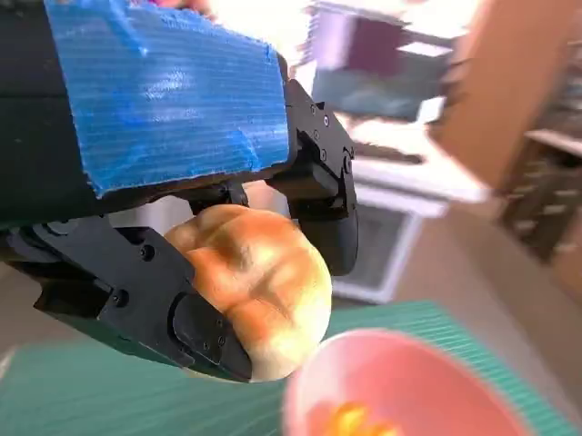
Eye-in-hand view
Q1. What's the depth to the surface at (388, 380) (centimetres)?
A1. The surface at (388, 380) is at a depth of 34.5 cm.

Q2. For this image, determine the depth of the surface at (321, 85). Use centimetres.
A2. In camera coordinates, the surface at (321, 85) has a depth of 110.1 cm.

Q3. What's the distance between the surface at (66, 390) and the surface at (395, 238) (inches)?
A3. The actual distance between the surface at (66, 390) and the surface at (395, 238) is close to 47.3 in.

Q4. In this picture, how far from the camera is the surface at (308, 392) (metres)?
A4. The surface at (308, 392) is at a depth of 0.299 m.

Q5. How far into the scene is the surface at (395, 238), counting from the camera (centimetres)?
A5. The surface at (395, 238) is at a depth of 136.1 cm.

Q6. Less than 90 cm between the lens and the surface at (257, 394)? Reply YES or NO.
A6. YES

